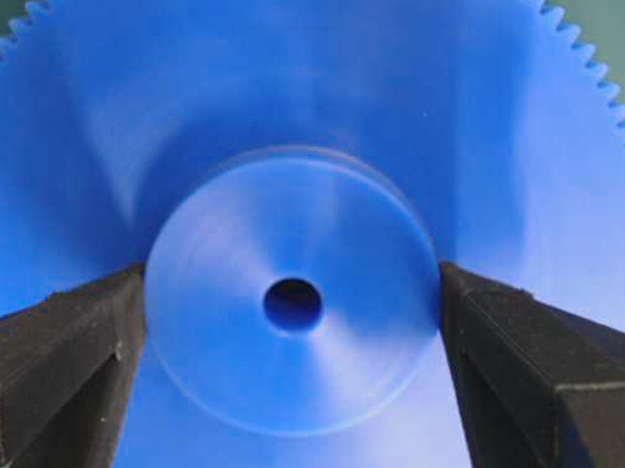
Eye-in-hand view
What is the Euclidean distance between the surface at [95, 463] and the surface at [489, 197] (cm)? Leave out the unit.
9.3

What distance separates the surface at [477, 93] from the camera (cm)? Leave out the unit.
16.0

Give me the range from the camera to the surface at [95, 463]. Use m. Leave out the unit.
0.134

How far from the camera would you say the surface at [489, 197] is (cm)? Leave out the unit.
16.7

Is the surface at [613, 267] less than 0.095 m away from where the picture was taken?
Nope.

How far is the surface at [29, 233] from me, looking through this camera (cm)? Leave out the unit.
16.5

